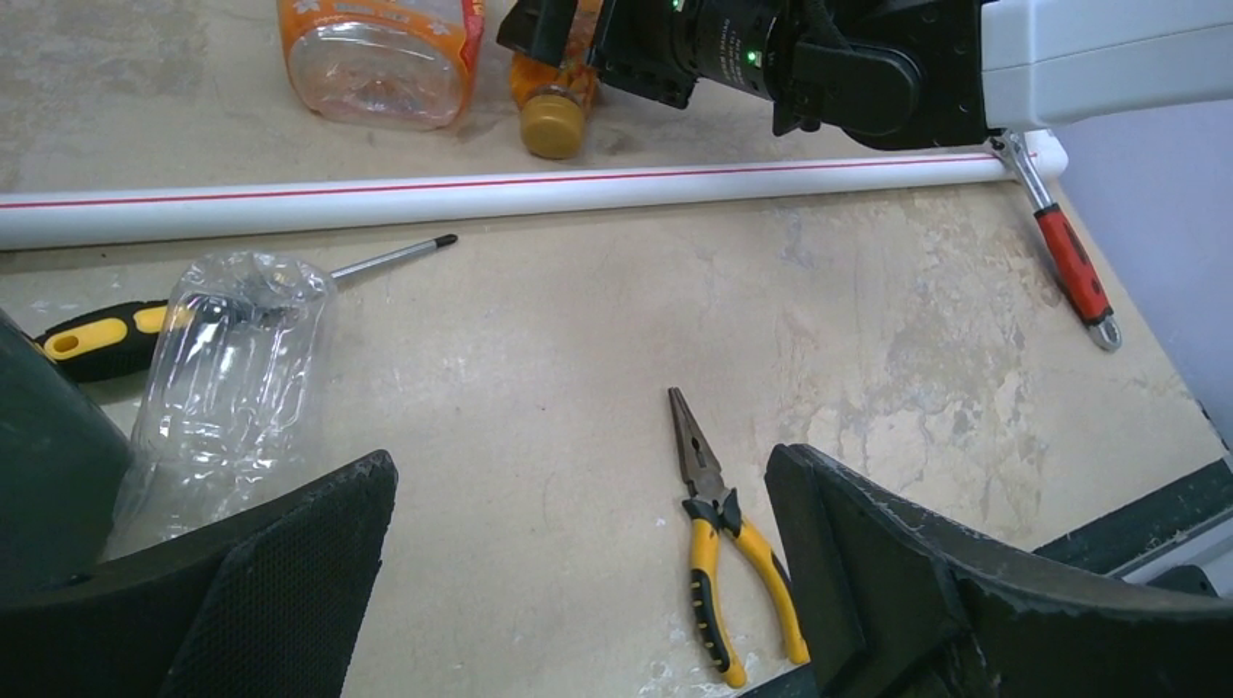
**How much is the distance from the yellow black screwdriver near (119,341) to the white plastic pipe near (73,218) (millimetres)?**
About 72 mm apart.

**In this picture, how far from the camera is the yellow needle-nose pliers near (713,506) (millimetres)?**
The yellow needle-nose pliers near (713,506) sits about 351 mm away.

